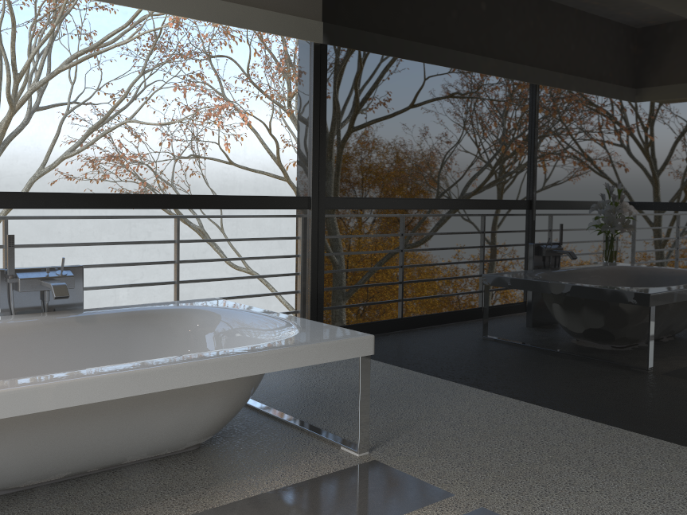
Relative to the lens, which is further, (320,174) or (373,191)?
(320,174)

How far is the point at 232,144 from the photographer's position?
6546 mm

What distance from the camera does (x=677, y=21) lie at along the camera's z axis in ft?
10.2

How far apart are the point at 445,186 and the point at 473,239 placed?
0.38 m

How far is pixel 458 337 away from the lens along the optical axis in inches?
164

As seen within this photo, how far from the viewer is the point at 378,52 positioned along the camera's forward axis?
458 centimetres

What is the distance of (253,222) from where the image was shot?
22.1 feet

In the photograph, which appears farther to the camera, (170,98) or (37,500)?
(170,98)

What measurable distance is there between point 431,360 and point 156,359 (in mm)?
2234

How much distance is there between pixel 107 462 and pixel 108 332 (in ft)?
2.84

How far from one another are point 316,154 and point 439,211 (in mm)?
1239

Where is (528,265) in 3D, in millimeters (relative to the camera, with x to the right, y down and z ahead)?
(982, 41, 3765)

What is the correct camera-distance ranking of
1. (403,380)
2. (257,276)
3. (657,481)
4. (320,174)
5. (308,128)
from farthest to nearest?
(308,128), (257,276), (320,174), (403,380), (657,481)

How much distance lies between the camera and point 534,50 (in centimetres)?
367

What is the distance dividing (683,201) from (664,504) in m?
1.30

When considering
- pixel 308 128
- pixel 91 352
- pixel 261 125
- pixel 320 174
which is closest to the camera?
pixel 91 352

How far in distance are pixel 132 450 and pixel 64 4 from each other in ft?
50.6

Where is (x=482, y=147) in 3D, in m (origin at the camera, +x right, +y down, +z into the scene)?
(0.78, -0.62, 3.97)

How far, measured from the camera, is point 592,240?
3.48m

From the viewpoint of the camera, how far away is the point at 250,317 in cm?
345

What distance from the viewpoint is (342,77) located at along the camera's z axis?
4.86m

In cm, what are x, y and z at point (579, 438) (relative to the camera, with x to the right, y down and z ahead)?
(107, 82, 327)

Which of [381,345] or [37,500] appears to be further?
[381,345]
